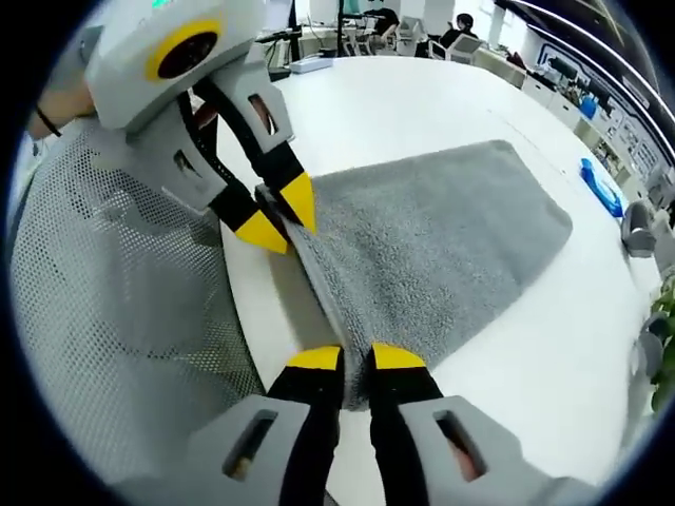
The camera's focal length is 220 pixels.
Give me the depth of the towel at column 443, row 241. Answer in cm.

16.2 cm.

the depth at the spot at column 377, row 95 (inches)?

14.0 in.

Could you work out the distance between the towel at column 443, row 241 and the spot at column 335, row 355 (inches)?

4.7 in.

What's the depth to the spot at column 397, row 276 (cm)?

14.3 cm.

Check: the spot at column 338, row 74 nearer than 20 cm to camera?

No.

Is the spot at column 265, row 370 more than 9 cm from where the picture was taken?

Yes.

